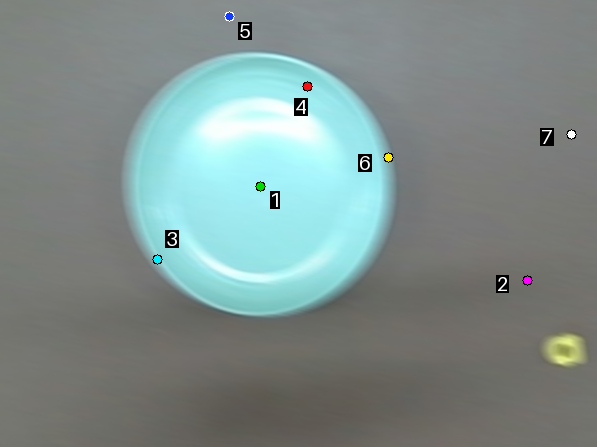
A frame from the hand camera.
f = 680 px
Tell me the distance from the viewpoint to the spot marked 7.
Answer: 0.541 m
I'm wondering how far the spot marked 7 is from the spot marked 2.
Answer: 0.120 m
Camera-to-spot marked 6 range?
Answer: 0.543 m
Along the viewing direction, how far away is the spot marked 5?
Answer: 0.533 m
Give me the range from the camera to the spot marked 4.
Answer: 0.524 m
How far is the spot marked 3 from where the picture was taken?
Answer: 0.526 m
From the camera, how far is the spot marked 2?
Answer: 0.553 m
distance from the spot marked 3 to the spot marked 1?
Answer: 0.097 m
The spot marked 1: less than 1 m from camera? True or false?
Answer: True
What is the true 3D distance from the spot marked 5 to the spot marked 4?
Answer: 0.080 m
